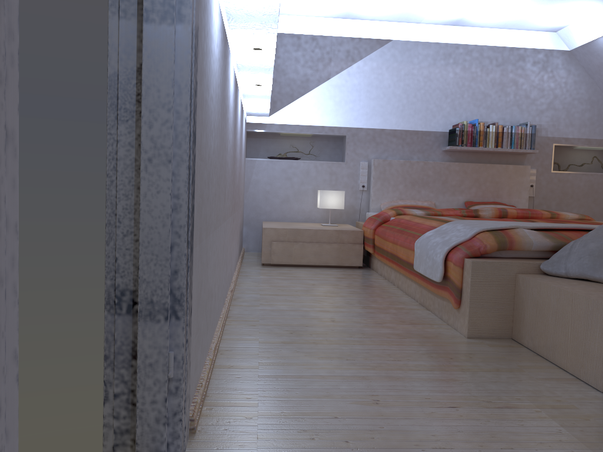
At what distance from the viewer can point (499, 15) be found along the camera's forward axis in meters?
4.96

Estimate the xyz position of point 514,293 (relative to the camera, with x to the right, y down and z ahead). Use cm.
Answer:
(98, 31, 240)

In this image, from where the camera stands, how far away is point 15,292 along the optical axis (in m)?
0.36

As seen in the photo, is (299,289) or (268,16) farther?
(299,289)

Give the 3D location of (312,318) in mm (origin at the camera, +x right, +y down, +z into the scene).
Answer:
(58, 470, 2647)

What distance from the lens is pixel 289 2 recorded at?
4.84 meters

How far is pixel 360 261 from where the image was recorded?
14.6 feet

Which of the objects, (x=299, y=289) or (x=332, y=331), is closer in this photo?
(x=332, y=331)

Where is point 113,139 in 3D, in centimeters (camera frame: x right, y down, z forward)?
(-43, -20, 121)

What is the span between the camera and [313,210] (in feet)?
17.5

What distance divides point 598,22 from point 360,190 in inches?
106

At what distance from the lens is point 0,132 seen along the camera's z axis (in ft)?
1.08

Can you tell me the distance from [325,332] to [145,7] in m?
1.64

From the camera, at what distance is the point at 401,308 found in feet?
9.72

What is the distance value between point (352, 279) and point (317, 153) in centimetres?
210

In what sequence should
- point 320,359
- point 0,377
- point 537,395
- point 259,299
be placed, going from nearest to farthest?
point 0,377, point 537,395, point 320,359, point 259,299

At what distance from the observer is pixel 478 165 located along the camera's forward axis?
17.5ft

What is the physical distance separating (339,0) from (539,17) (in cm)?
193

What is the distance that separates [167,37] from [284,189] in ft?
13.6

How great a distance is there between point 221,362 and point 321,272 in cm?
228

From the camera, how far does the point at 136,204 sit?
3.99 feet

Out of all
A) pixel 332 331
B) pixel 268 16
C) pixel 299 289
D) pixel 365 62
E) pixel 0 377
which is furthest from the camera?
pixel 365 62
